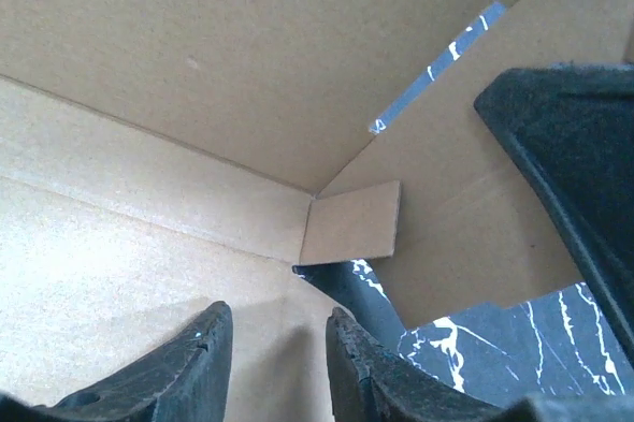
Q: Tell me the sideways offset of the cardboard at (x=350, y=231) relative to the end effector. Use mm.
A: right: 25 millimeters
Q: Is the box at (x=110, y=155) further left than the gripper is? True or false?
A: true
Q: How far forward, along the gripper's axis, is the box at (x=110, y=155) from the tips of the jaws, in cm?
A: 3.9 centimeters
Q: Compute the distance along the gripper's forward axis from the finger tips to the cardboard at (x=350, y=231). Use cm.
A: 2.5 centimeters
